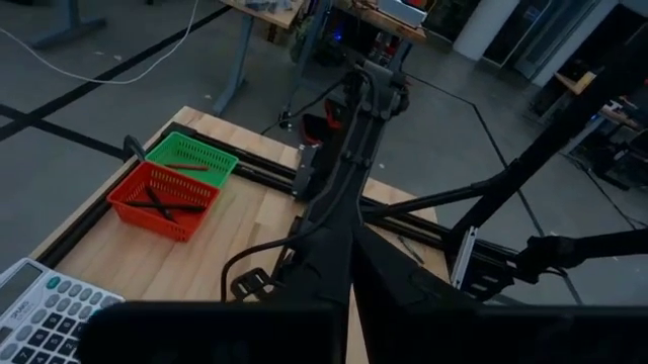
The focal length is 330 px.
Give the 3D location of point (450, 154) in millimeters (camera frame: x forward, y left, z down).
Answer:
(3363, -1273, -316)

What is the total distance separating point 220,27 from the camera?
3474mm

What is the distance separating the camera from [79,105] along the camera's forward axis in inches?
75.47

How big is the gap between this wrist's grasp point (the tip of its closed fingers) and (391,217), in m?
0.752

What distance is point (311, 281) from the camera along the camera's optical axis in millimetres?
66

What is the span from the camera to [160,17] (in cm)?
311.9

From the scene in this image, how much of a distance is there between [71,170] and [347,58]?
235.8cm

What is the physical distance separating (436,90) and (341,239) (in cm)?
516.9

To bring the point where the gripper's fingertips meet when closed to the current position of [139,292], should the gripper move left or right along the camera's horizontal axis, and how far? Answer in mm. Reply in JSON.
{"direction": "left", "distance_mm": 295}

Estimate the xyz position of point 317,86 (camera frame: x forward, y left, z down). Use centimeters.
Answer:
(242.5, 6.5, -72.9)

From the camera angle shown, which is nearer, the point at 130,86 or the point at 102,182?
the point at 102,182

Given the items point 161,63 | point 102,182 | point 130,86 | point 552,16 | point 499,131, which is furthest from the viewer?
point 552,16

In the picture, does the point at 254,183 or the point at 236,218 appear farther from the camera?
the point at 254,183

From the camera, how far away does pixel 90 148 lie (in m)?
1.725

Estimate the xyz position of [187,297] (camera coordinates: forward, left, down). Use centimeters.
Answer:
(51.8, 22.0, 18.0)

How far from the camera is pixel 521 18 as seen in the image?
5953 mm

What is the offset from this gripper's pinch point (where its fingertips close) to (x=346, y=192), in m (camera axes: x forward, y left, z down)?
(0.249, -0.012, -0.011)

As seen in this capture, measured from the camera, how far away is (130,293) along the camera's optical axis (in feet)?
1.604

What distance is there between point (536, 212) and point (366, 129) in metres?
3.421

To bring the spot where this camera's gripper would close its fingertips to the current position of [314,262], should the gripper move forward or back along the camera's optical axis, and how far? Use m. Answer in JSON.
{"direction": "back", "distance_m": 0.034}

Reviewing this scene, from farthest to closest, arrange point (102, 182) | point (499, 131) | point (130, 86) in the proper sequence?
1. point (499, 131)
2. point (130, 86)
3. point (102, 182)

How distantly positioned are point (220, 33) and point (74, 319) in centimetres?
350.4

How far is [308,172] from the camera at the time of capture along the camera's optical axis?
0.781 metres

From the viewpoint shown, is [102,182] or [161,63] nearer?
[102,182]

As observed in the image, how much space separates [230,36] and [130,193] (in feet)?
10.788

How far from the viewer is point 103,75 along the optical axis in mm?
2196

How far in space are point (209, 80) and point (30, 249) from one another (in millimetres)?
1772
